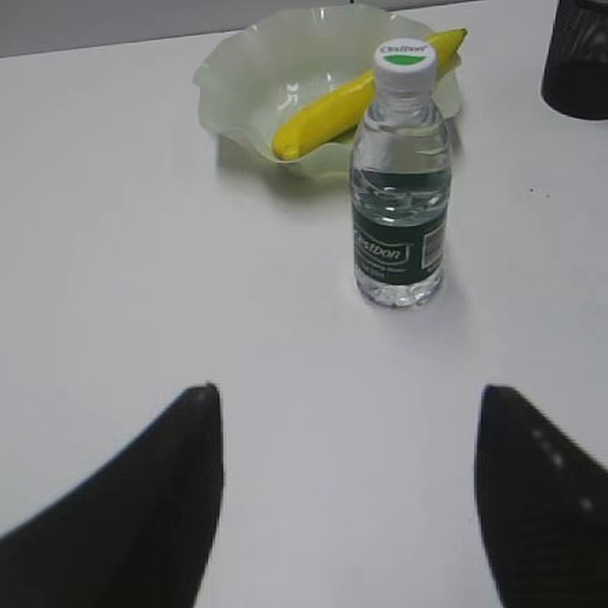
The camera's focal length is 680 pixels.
Q: How broad is the bottle at pixel (x=401, y=159)?
A: 2.2 in.
Q: Check which of the banana at pixel (x=339, y=110) and the bottle at pixel (x=401, y=159) is farther from the camera.
A: The banana.
Q: The banana at pixel (x=339, y=110) and the bottle at pixel (x=401, y=159): distance?
A: 7.7 in.
